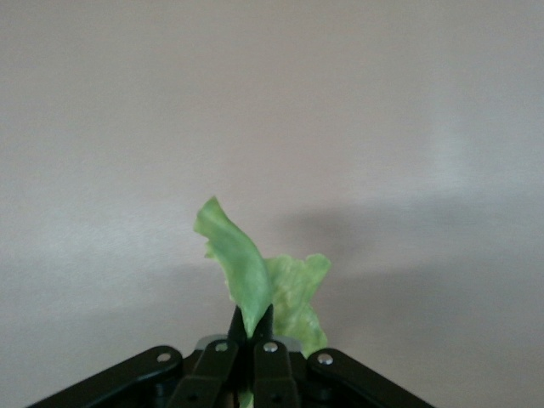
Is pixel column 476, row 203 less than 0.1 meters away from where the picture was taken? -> No.
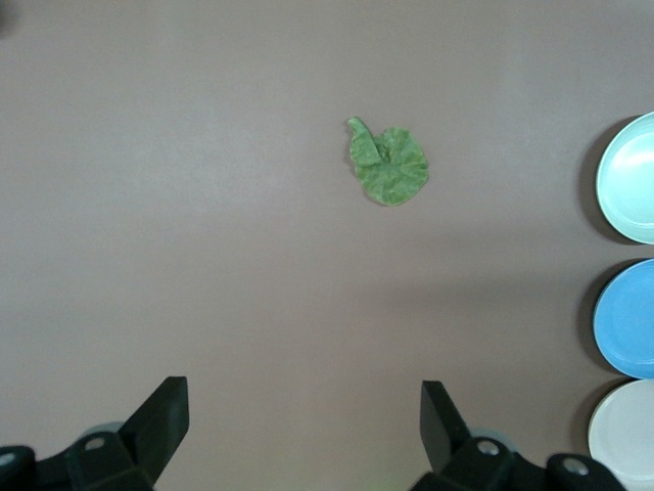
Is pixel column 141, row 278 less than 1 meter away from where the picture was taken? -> Yes.
